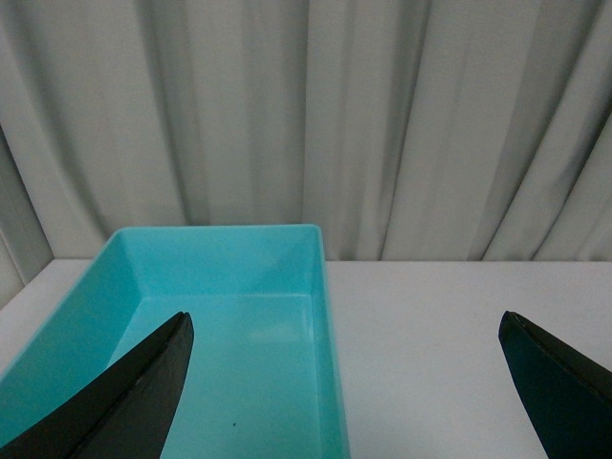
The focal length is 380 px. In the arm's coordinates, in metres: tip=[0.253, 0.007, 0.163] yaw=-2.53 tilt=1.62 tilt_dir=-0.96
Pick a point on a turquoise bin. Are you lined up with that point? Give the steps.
Turquoise bin: pixel (326, 317)
Going straight down, the gripper lands: below the image
Offset right in the image ≈ 0.012 m
Offset up in the image ≈ 0.171 m
Image right, in the arm's axes = (cos(yaw), sin(yaw)) = (cos(-2.53), sin(-2.53)) = (-0.819, -0.574)
Image up, in the arm's axes = (-sin(yaw), cos(yaw)) = (0.574, -0.819)
Move = offset right × image right + offset up × image up = 0.012 × (-0.819, -0.574) + 0.171 × (0.574, -0.819) = (0.088, -0.147) m
Target = tip + move = (0.253, 0.007) + (0.088, -0.147) = (0.341, -0.140) m
Length of the move = √(0.088² + (-0.147)²) = 0.171 m
Lined up (within 0.02 m)? 0.171 ≥ 0.02, so no
